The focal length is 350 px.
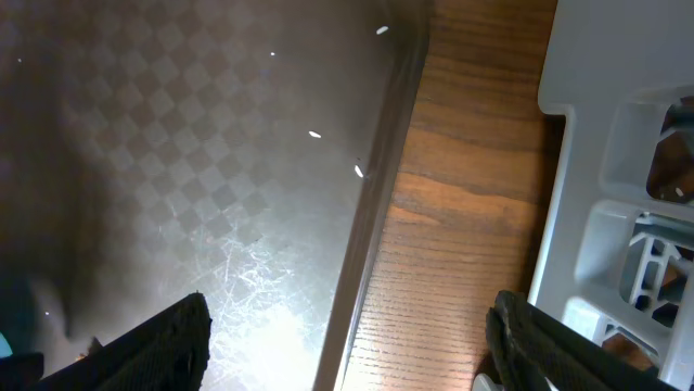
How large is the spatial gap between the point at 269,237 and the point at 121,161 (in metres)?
0.09

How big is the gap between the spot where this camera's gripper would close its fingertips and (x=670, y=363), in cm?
9.4

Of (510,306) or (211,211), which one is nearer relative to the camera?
(510,306)

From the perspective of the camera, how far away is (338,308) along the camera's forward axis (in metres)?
0.20

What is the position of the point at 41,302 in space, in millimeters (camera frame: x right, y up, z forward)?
(-183, -66, 211)

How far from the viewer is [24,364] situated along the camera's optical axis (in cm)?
18.4

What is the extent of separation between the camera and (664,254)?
0.575 ft

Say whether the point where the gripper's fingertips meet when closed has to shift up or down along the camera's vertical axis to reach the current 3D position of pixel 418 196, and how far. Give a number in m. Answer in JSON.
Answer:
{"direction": "up", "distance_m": 0.034}

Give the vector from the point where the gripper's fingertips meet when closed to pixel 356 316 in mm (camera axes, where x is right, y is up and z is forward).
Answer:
(8, -37, 111)

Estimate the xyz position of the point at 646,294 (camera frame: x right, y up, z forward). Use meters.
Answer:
(0.155, -0.052, 0.178)

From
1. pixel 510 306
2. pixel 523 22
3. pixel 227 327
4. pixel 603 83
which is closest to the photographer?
pixel 510 306

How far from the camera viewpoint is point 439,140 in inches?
7.55

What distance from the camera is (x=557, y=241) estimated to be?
0.502 feet

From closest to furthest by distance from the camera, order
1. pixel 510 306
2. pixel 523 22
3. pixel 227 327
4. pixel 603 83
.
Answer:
pixel 510 306 < pixel 603 83 < pixel 523 22 < pixel 227 327

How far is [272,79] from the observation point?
0.19 metres

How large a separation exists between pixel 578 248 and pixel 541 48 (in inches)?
4.23

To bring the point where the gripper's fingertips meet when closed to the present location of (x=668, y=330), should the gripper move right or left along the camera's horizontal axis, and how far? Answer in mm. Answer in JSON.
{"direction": "right", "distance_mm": 100}

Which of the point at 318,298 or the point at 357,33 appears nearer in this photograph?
the point at 357,33

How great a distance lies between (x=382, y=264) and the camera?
20.3 cm

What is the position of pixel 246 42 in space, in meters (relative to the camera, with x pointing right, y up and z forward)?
(-0.051, 0.080, 0.186)

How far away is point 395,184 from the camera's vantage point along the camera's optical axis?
7.73 inches

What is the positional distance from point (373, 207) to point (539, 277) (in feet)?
0.28

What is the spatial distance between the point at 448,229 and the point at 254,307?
122mm

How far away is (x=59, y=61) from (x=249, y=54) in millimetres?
106

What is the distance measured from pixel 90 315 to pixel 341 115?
7.58 inches

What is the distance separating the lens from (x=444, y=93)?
188 millimetres

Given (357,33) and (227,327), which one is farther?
(227,327)
